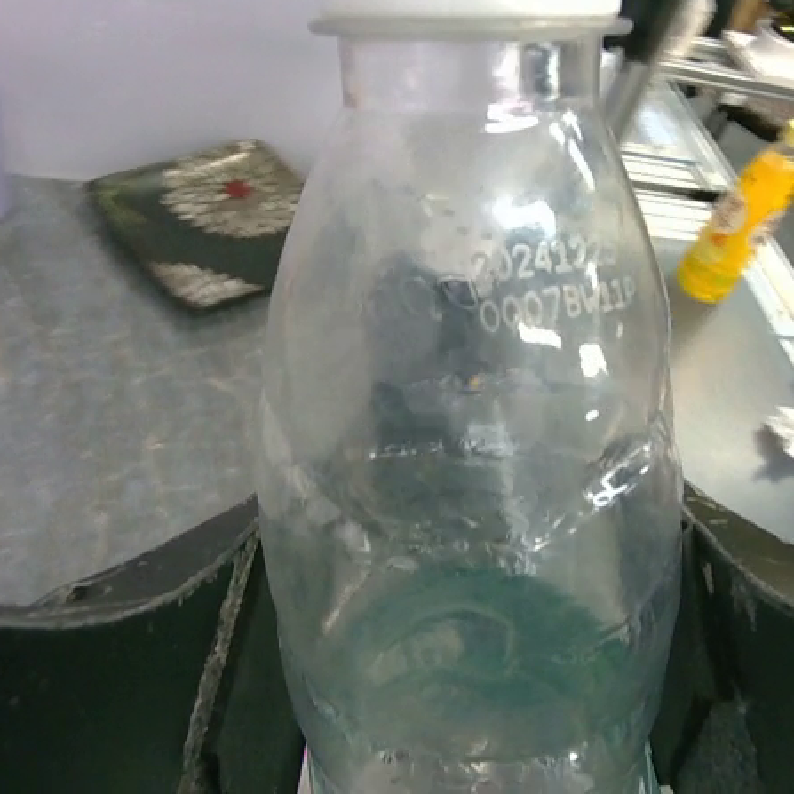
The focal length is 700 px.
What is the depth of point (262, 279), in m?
0.637
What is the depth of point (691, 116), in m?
1.131
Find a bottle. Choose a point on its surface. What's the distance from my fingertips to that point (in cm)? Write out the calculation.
Where the fingertips would meet: at (480, 457), depth ≈ 14.9 cm
Bottle: at (748, 215), depth ≈ 73.5 cm
Ahead = object depth - fingertip depth = 73.5 - 14.9 = 58.6 cm
Right of the fingertips ≈ 27.8 cm
Down from the fingertips ≈ -18.2 cm
Distance = √(ahead² + right² + down²) = √(58.6² + 27.8² + (-18.2)²) = 67.4 cm
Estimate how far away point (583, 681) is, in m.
0.081
